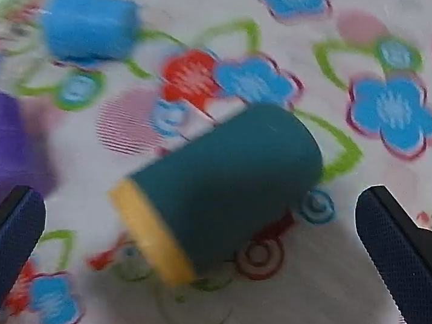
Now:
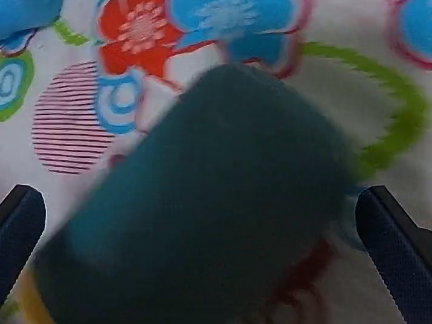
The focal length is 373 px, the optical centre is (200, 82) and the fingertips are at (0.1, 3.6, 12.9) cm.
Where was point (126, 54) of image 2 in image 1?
[178, 91]
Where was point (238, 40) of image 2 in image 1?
[256, 100]
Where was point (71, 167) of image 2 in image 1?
[126, 149]
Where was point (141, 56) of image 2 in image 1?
[189, 95]
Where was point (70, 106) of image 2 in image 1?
[130, 113]
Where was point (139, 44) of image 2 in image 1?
[189, 87]
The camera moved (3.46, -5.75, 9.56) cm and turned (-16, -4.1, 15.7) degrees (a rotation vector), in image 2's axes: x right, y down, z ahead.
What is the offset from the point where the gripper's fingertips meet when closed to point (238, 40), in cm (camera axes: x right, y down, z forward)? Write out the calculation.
Match in image 1: (256, 100)
Lens distortion: small
Corrected for the turn = (256, 100) rotated by (16, 4.1, -15.7) degrees = (274, -26)
Disparity in y = -26 - 40 = -66 px
Pixels from centre = -26 - 82 = -108 px
Depth = (focal length * move down - pixels from centre * move ahead) / disparity = (373 * (-5.75) - (-108) * 9.56) / (-66) = (-2144.75 - (-1032.48)) / (-66) = -1112.27 / (-66) = 16.9 cm
Right of the camera = (x - centre x) * depth / focal length = (238 - 200) * 16.9 / 373 = 1.7 cm
Down from the camera = (y - centre y) * depth / focal length = (40 - 82) * 16.9 / 373 = -1.9 cm
Offset = (right, down, depth) - fingertips = (1.7, -1.9, 16.9) - (0.1, 3.6, 12.9) = (1.6, -5.5, 4.0) cm
Is that point where the fingertips would close? no
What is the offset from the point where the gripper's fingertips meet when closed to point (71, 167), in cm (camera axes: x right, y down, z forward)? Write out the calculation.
Match in image 1: (126, 149)
Lens distortion: noticeable, but triangulation still works here
Corrected for the turn = (126, 149) rotated by (16, 4.1, -15.7) degrees = (160, 59)
Disparity in y = 59 - 167 = -108 px
Pixels from centre = 59 - 82 = -23 px
Depth = (focal length * move down - pixels from centre * move ahead) / disparity = (373 * (-5.75) - (-23) * 9.56) / (-108) = (-2144.75 - (-219.88)) / (-108) = -1924.87 / (-108) = 17.8 cm
Right of the camera ≈ -6.5 cm
Down from the camera ≈ 4.3 cm
Offset = (right, down, depth) - fingertips = (-6.5, 4.3, 17.8) - (0.1, 3.6, 12.9) = (-6.6, 0.7, 4.9) cm
Is that point where the fingertips would close? no
